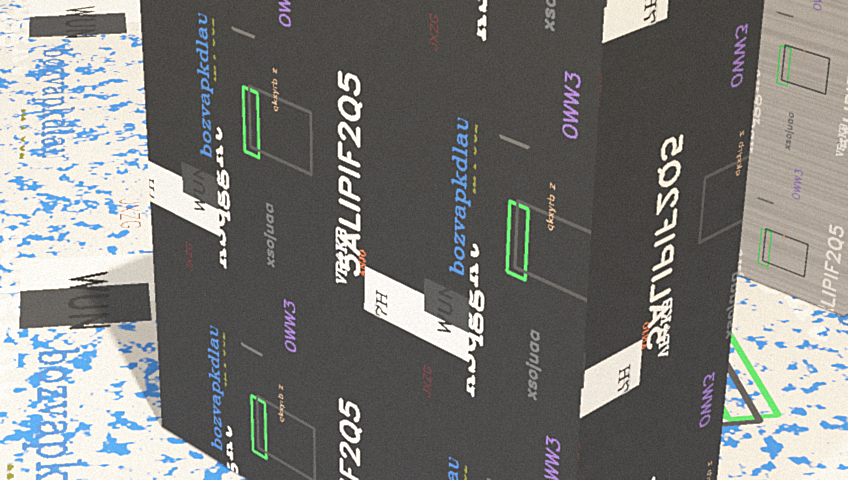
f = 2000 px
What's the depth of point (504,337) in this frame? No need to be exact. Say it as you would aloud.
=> Fifty-one centimetres.
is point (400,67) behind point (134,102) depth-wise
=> No.
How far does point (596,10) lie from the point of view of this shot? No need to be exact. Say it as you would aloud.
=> Forty-five centimetres.
